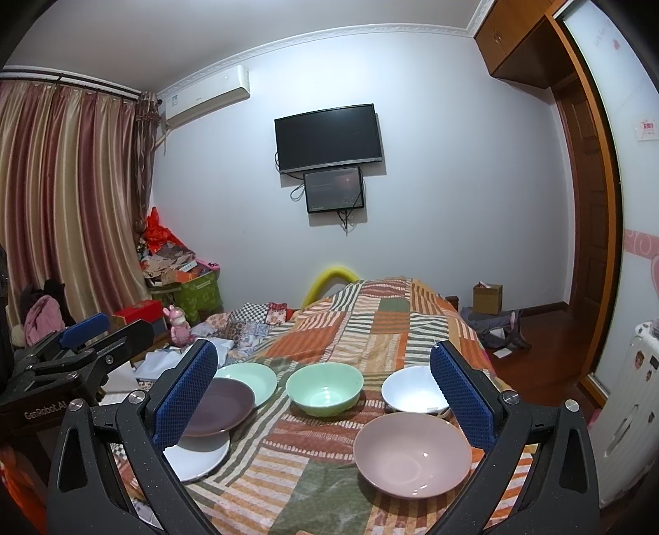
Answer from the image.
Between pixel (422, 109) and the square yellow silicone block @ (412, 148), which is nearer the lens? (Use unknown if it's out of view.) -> unknown
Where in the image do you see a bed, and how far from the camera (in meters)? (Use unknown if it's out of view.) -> (371, 329), 0.75 metres
